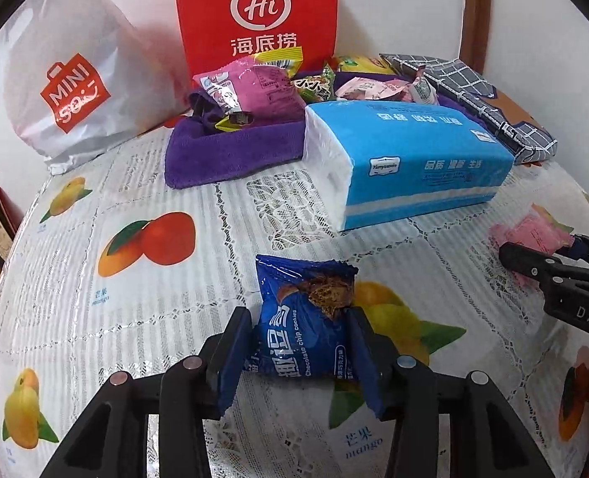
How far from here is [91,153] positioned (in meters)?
0.269

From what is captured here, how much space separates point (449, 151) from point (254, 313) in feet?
0.491

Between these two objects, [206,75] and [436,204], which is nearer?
[436,204]

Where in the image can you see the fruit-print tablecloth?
(143, 292)

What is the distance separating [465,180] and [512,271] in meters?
0.076

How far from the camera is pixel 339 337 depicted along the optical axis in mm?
99

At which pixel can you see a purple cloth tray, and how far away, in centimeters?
(235, 151), 19.0 centimeters

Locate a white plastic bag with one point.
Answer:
[72,93]

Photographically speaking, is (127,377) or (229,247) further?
(229,247)

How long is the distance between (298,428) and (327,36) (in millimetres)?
447

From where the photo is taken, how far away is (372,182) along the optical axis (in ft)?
0.437

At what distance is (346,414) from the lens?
89 mm

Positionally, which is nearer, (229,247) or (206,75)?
(229,247)

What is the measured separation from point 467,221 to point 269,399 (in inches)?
7.30

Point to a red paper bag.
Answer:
(259,9)

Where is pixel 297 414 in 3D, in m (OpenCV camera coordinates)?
(0.001, 0.075, 0.091)

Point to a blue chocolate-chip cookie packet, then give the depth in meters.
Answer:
(297, 292), 0.109 meters

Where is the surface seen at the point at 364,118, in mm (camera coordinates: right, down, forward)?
(45, -78, 147)

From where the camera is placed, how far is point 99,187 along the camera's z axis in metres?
0.215

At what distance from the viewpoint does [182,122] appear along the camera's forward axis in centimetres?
20.1

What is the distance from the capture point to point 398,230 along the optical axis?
164mm

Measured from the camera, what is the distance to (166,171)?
19.7cm
